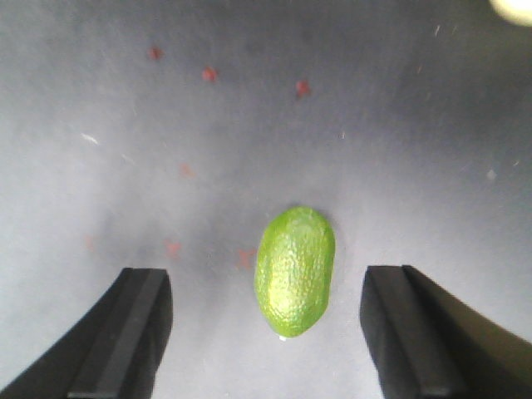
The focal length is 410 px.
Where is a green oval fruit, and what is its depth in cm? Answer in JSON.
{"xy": [296, 251], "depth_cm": 25.2}
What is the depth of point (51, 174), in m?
0.322
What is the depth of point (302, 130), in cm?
31.0
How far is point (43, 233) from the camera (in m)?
0.317
